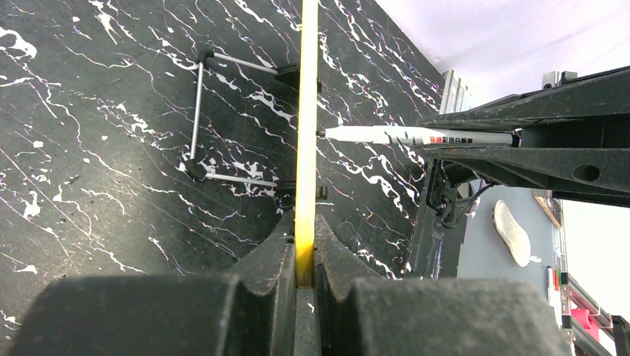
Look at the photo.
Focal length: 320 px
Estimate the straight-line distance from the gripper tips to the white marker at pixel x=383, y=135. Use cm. 6.7
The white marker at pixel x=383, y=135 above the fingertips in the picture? yes
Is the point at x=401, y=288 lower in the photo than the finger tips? yes
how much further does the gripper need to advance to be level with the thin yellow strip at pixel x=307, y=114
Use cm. 1.2
